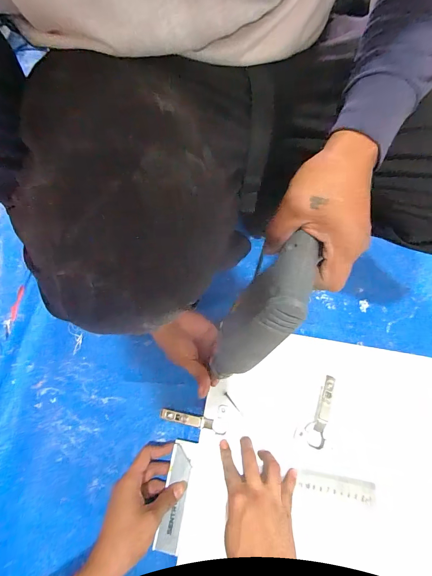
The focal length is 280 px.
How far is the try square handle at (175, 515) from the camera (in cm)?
41.4
